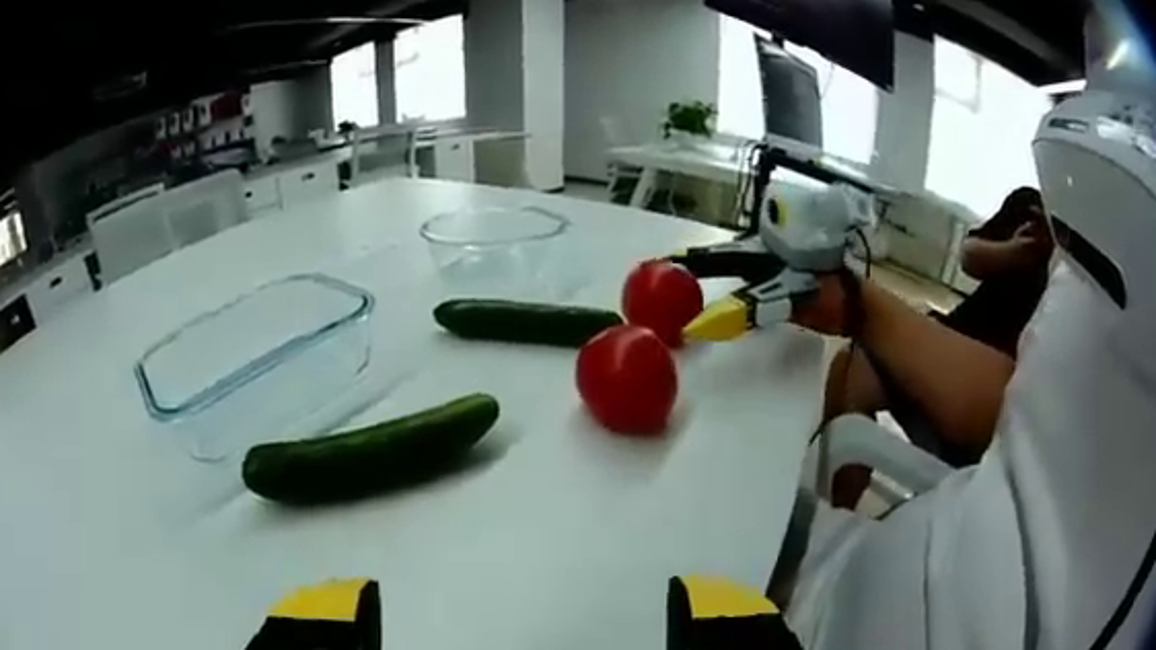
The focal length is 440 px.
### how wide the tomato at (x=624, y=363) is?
I'd say 0.064 m.

